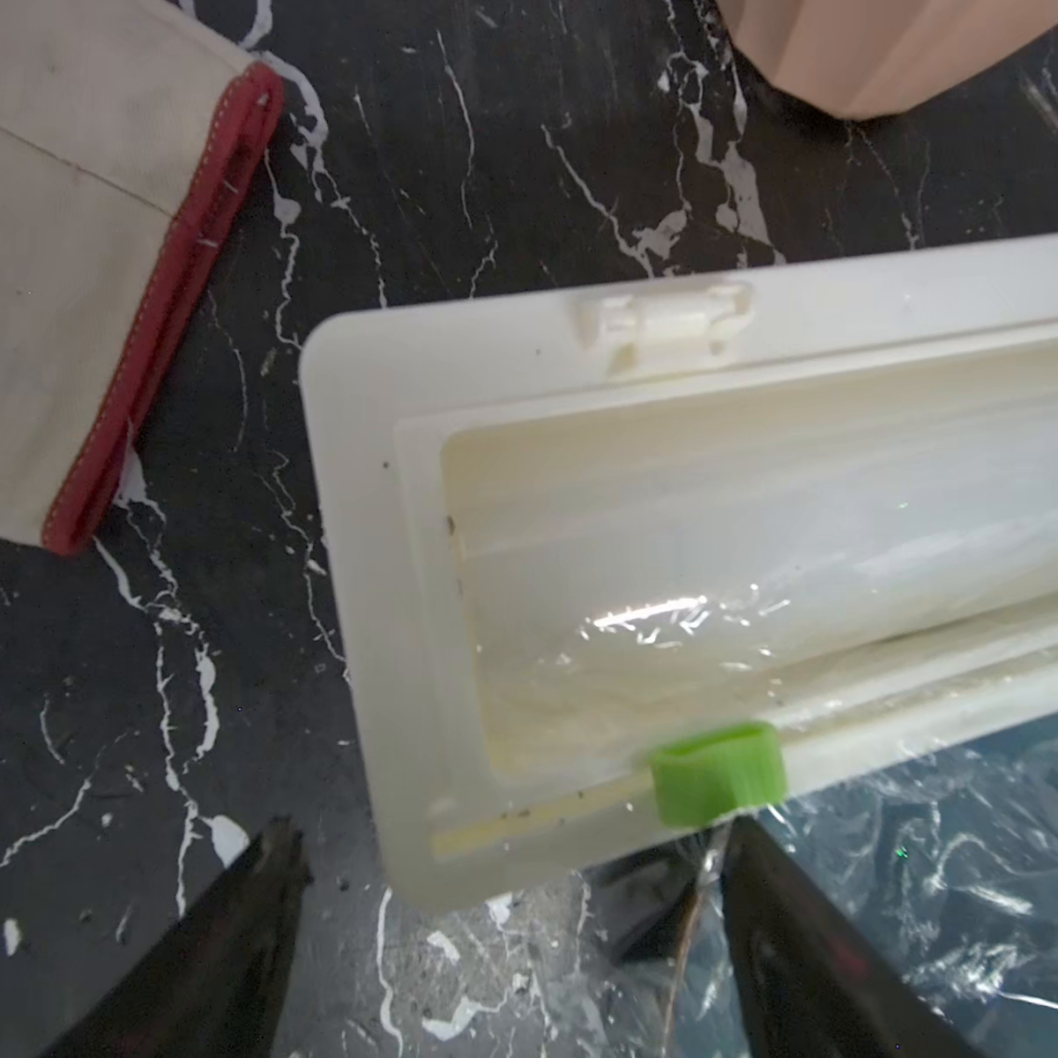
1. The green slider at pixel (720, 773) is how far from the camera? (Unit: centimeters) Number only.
9.9
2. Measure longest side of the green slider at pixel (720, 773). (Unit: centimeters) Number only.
2.3
